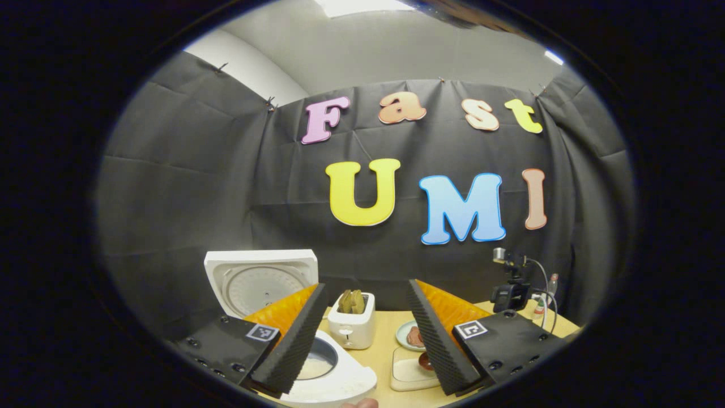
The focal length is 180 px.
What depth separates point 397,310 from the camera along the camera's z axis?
0.73 m

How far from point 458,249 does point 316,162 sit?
0.81 metres

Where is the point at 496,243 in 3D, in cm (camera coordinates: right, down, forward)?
(56.7, 17.5, 61.7)

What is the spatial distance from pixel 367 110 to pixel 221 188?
92.5 centimetres

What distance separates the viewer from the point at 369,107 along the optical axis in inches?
34.01

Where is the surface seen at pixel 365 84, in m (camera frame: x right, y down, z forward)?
(0.001, -0.889, 0.903)

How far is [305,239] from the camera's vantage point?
32.54 inches

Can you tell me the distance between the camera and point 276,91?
1.49 m

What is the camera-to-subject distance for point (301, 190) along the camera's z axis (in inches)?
34.15

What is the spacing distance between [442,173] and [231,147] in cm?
111.9

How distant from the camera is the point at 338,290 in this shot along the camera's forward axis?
0.78 metres

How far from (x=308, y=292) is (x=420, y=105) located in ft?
3.32

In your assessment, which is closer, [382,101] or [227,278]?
[227,278]

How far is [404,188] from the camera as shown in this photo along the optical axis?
75.3cm

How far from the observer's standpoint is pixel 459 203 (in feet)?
2.22

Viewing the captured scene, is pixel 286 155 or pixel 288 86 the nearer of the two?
pixel 286 155

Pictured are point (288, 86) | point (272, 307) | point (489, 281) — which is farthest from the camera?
point (288, 86)

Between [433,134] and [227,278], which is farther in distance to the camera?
[433,134]

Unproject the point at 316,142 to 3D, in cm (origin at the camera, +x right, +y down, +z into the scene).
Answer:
(-26.6, -40.4, 90.6)

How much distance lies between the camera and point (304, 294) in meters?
0.12

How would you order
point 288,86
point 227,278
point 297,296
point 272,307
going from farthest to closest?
1. point 288,86
2. point 227,278
3. point 297,296
4. point 272,307

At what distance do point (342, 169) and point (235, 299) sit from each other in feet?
2.40

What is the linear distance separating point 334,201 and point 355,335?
631mm
